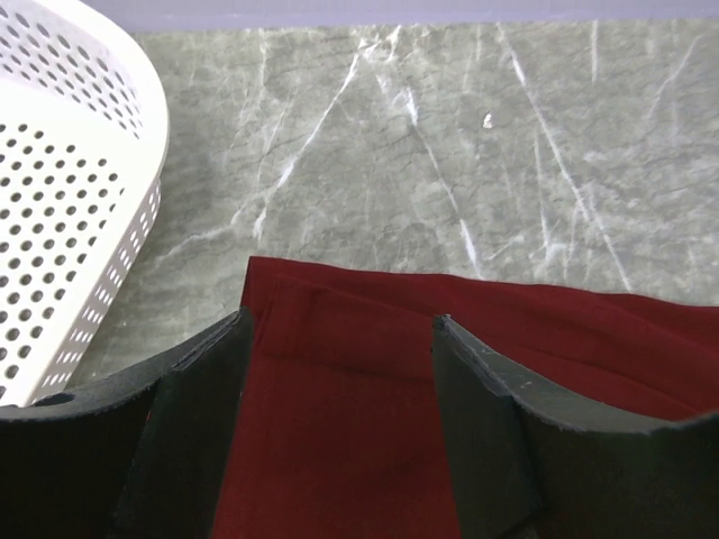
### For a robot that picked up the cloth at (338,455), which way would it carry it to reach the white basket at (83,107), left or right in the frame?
left

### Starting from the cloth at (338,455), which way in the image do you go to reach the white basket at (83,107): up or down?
up

